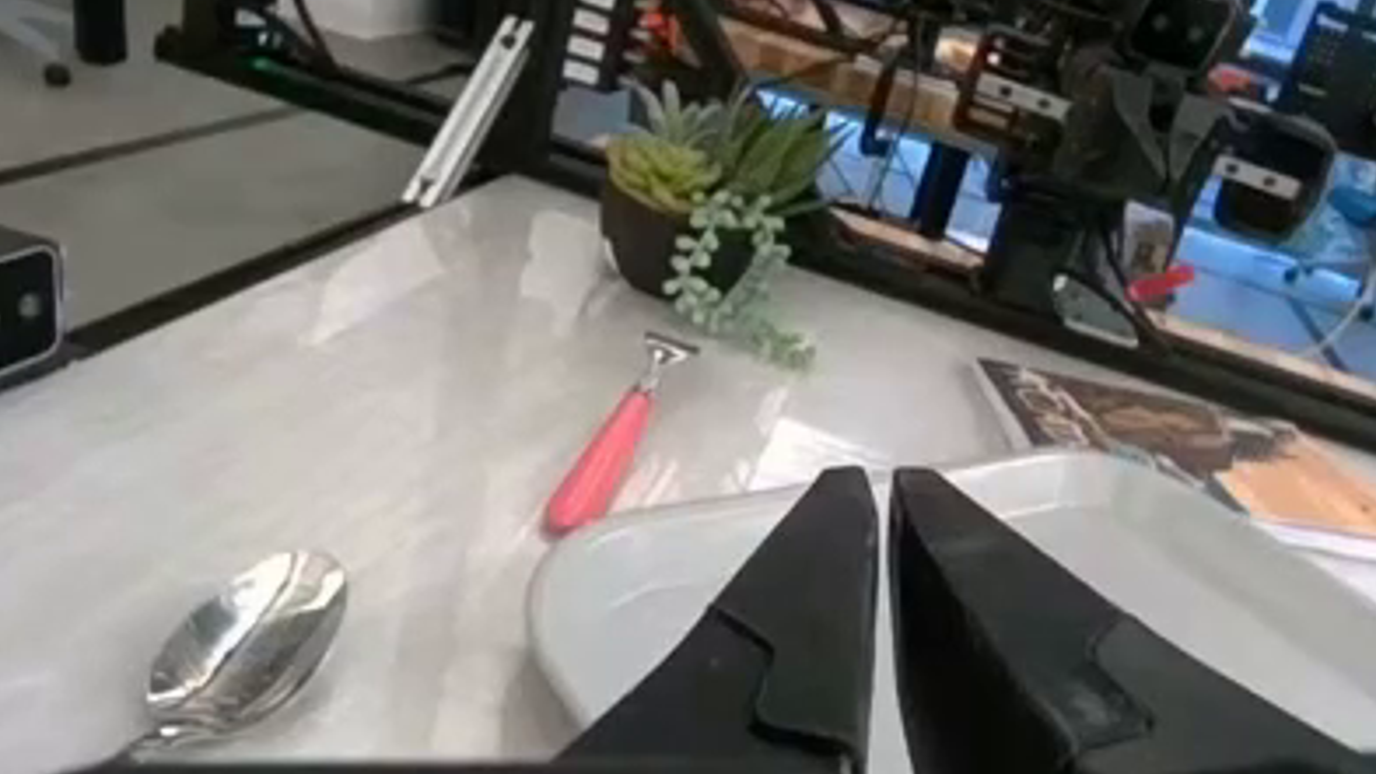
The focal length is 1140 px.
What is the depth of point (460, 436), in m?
0.45
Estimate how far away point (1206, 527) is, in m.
0.53
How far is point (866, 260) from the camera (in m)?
0.76
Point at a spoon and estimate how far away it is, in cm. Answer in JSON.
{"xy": [246, 653], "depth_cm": 29.3}
